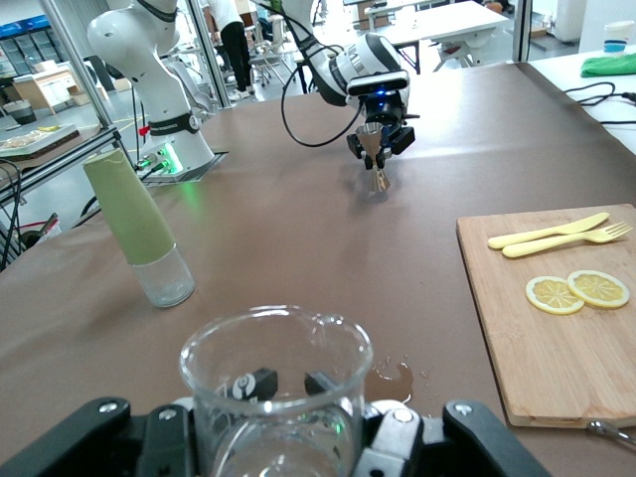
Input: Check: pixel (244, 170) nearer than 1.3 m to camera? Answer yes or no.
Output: yes
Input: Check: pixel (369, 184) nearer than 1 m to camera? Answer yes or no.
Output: yes
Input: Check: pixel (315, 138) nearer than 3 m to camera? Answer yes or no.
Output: yes
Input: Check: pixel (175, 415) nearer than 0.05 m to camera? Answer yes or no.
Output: no
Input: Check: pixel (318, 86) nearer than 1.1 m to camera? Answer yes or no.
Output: yes
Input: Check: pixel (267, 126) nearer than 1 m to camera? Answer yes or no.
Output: no
